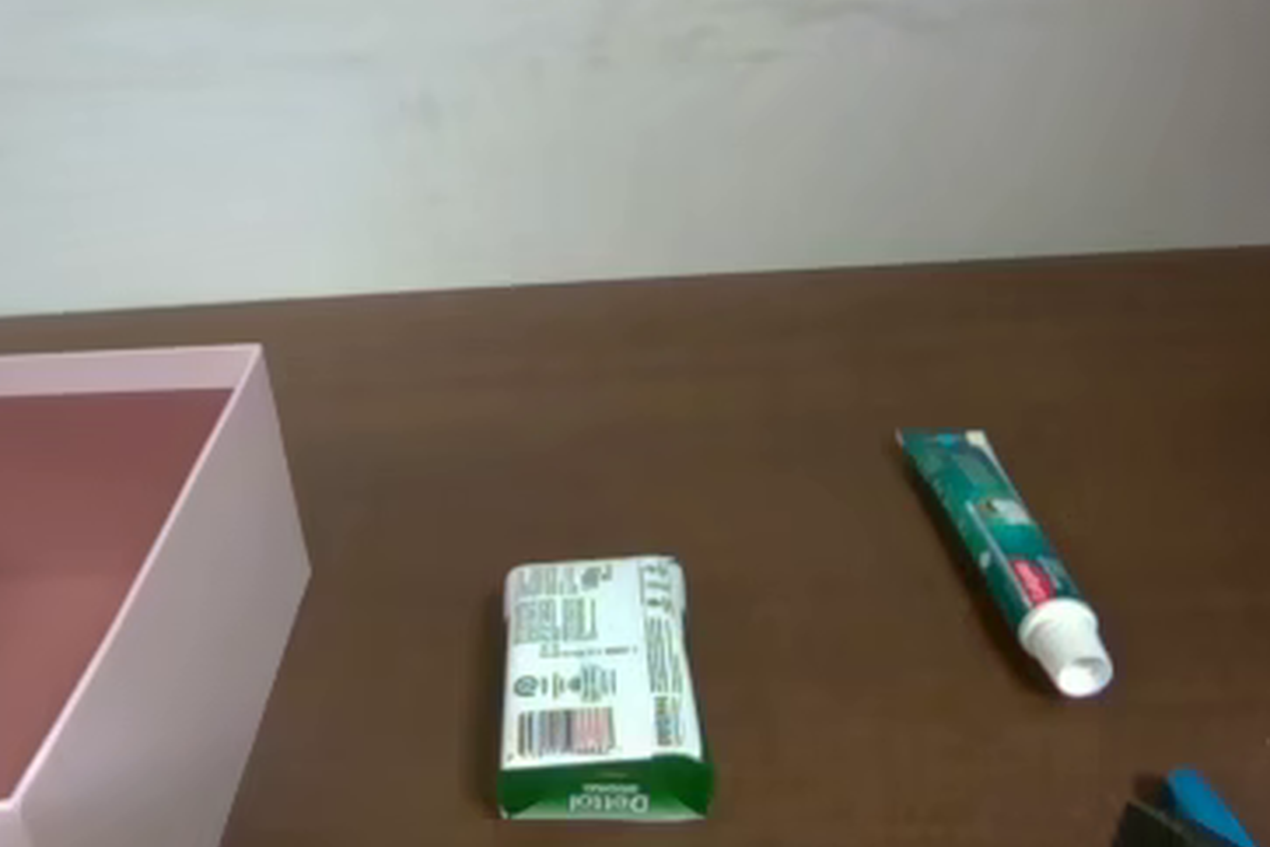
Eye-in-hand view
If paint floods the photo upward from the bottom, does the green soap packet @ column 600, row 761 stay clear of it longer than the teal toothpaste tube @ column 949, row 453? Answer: No.
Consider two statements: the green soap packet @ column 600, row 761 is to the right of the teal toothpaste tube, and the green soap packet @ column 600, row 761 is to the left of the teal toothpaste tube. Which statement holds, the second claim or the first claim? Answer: The second claim.
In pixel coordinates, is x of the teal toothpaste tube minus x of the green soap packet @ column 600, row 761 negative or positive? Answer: Positive.
